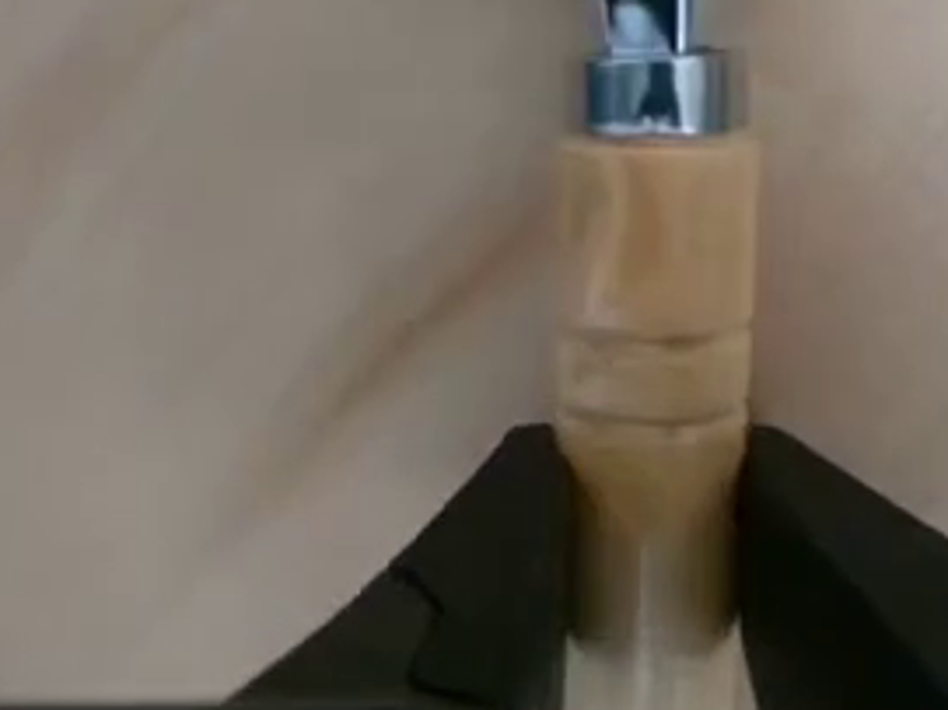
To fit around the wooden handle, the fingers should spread 0.015 metres.
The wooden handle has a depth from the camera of 0.086 metres.
